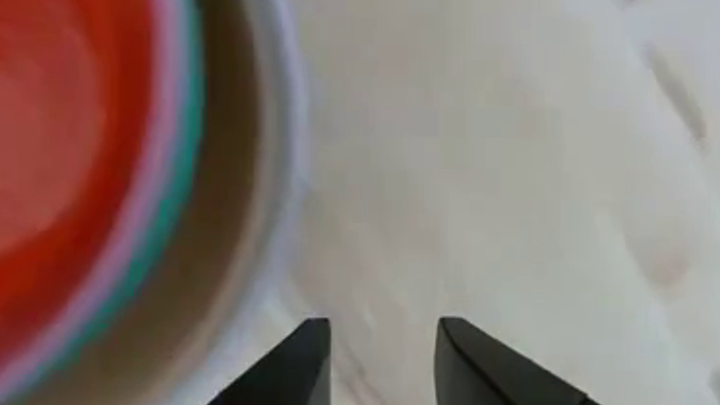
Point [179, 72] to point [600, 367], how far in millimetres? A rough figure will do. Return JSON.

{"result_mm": 211}

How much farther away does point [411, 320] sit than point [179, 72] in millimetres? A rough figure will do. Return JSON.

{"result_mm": 119}

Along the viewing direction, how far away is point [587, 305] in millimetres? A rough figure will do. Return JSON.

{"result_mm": 257}

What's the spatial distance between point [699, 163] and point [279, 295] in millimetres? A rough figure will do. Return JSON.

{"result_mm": 173}

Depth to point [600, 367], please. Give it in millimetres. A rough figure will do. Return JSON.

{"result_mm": 260}

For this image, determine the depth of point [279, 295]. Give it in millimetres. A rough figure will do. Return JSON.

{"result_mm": 245}

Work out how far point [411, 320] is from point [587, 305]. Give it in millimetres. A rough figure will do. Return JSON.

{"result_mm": 72}

